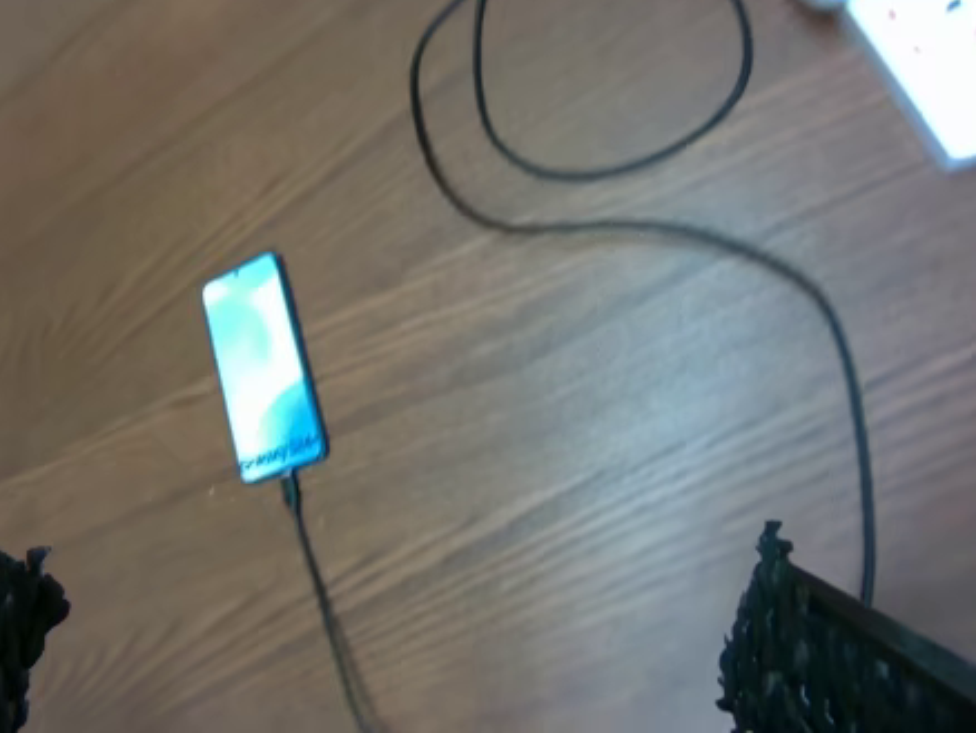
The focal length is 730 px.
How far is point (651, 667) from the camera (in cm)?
39.3
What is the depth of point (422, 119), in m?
0.501
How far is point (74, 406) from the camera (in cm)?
62.3
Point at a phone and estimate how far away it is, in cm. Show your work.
Location: (264, 375)
Opposite edges: (237, 267), (286, 470)
Size in the image = √((286 − 237)² + (470 − 267)²) = 209 px
Real size ≈ 15.8 cm
Depth = focal length × real size ÷ size in the image = 730 × 15.8 ÷ 209 = 55.2 cm
